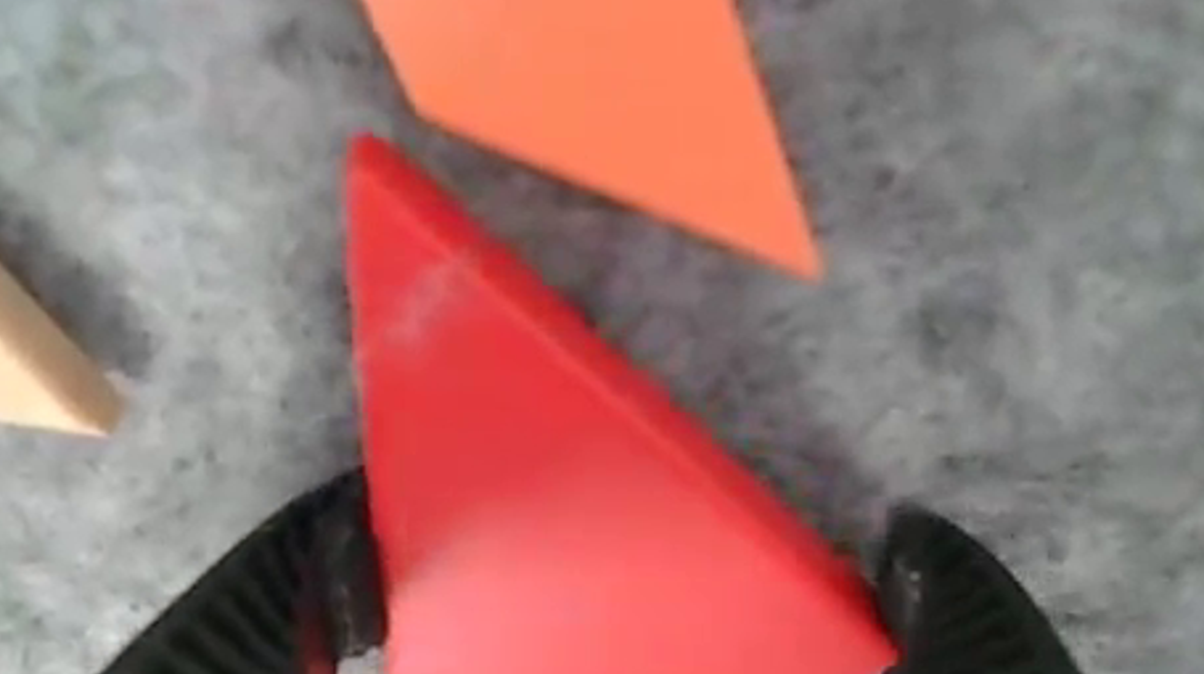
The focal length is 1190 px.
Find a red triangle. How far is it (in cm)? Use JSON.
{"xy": [615, 619], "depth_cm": 11.1}
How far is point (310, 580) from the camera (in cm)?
10.5
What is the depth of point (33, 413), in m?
0.105
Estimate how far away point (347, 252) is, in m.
0.106
